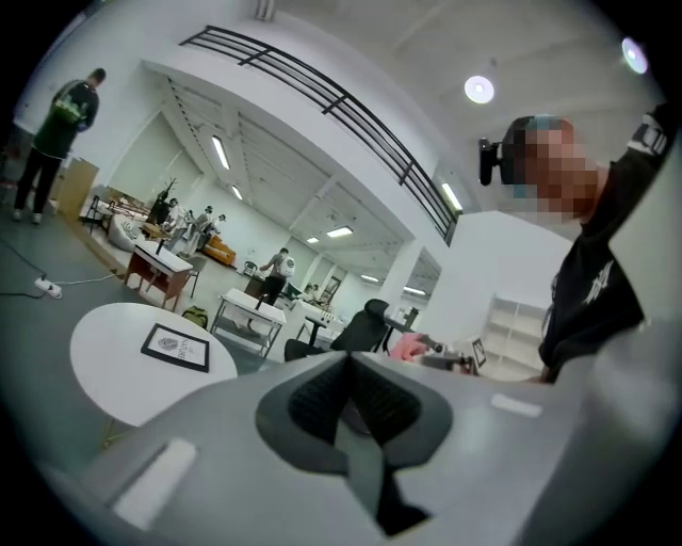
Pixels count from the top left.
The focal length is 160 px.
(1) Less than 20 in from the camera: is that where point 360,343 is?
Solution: nope
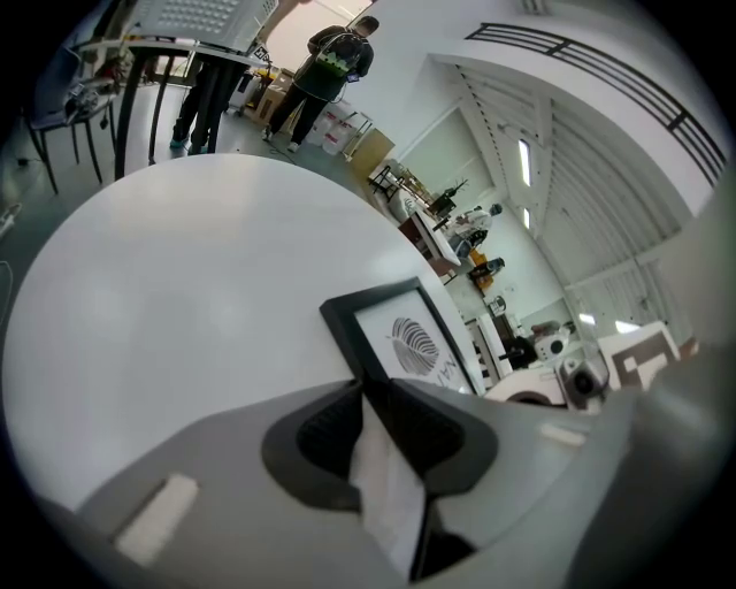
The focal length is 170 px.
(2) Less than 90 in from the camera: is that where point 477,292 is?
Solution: nope
